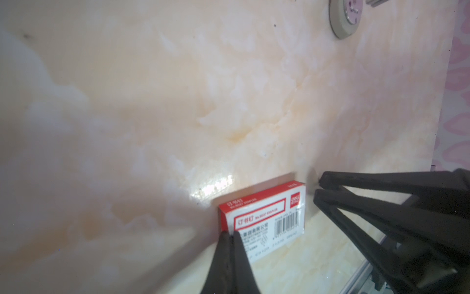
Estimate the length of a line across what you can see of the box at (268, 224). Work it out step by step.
Actual size ≈ 4.0 cm
Edges: (258, 192), (276, 248)
Size in pixels = √((276 - 258)² + (248 - 192)²) = 59 px
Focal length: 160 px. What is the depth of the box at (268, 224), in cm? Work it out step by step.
Depth = focal length × actual size / size in pixels = 160 × 4.0 / 59 = 10.8 cm
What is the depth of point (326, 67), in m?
0.136
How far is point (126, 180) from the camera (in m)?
0.071
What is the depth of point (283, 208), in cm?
11.2
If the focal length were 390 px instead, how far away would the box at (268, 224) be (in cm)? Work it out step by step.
Depth = focal length × actual size / size in pixels = 390 × 4.0 / 59 = 26.4 cm
